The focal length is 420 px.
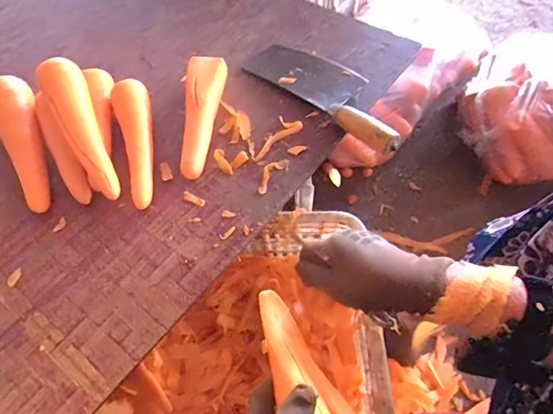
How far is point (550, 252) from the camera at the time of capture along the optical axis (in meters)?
0.447

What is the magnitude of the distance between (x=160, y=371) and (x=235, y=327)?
129 millimetres

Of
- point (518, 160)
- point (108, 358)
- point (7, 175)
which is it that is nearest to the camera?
point (108, 358)

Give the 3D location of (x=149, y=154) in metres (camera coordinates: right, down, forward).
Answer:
(-0.162, -0.067, 0.533)

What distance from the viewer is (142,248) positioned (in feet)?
1.591

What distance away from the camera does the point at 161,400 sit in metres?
0.527

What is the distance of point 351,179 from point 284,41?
382 mm

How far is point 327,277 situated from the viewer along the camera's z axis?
0.391m

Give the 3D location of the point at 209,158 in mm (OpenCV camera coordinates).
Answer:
(-87, -63, 543)

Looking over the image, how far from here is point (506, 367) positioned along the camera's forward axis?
362 mm

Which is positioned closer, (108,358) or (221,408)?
(108,358)

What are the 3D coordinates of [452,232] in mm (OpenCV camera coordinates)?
(356, 53, 864)

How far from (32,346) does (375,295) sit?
355 millimetres

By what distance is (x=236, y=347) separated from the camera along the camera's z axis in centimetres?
61.5

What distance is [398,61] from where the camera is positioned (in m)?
0.619

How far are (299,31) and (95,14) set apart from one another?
356mm

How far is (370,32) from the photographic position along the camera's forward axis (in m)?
0.652

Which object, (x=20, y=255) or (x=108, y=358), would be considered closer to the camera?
(x=108, y=358)

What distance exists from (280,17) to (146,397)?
60.2 cm

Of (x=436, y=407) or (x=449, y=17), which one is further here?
(x=449, y=17)

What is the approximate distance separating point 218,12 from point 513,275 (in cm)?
60.3

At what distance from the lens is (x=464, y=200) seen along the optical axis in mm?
909

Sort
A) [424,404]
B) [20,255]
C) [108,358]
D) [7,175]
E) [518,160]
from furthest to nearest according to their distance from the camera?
[518,160]
[424,404]
[7,175]
[20,255]
[108,358]
